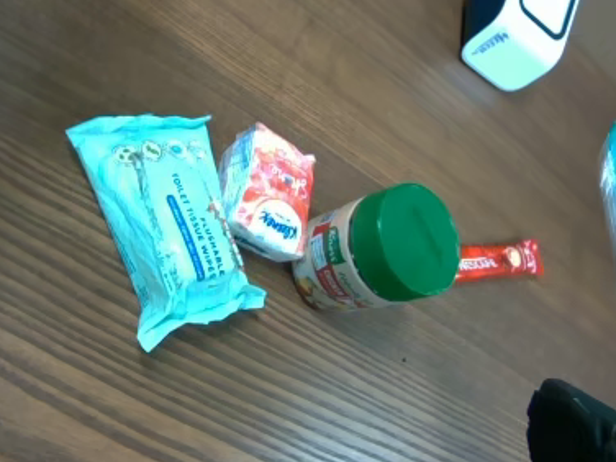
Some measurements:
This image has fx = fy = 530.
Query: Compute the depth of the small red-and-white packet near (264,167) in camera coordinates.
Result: It's about 31.8 cm away.
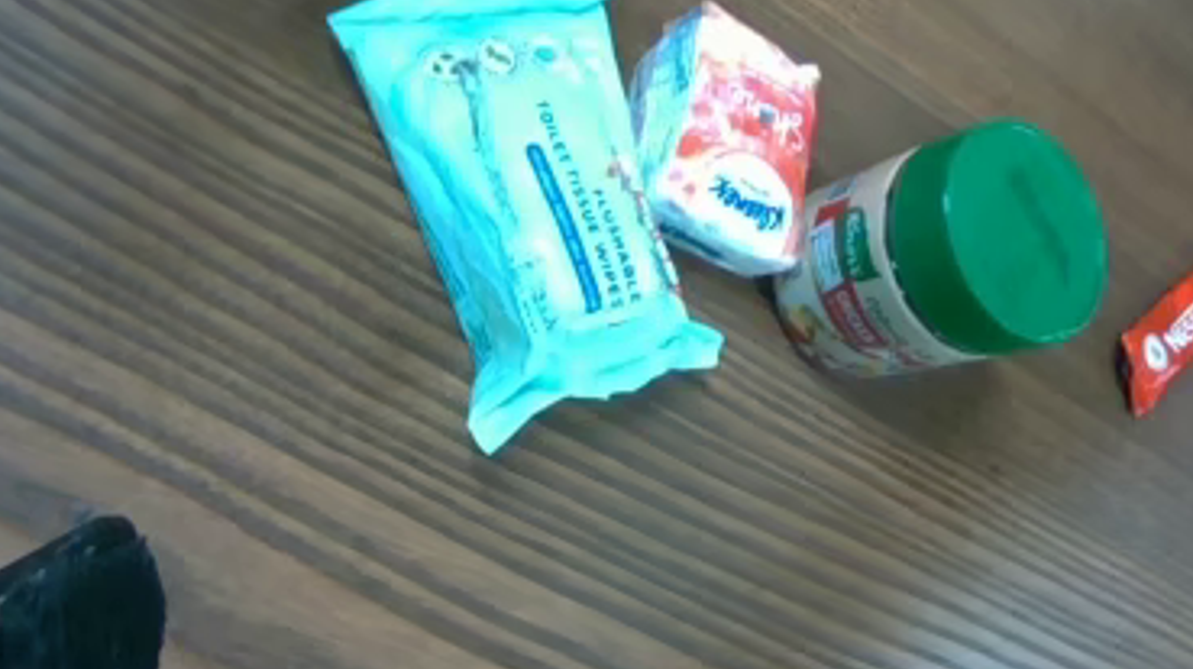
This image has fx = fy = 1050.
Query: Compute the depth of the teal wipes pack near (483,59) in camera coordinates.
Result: It's about 28.5 cm away.
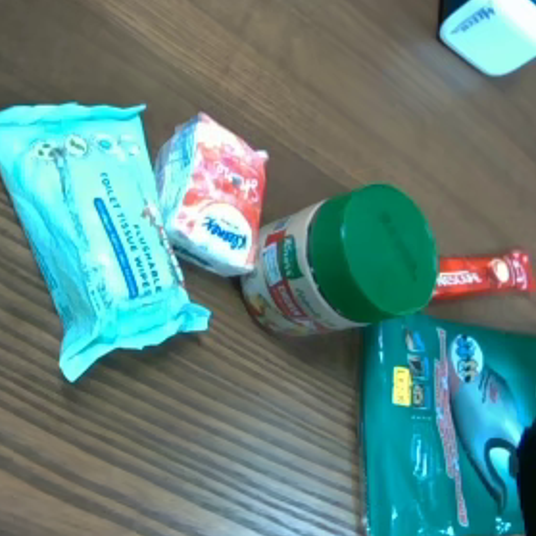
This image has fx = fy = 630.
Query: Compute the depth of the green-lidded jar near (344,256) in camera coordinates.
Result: It's about 28.3 cm away.
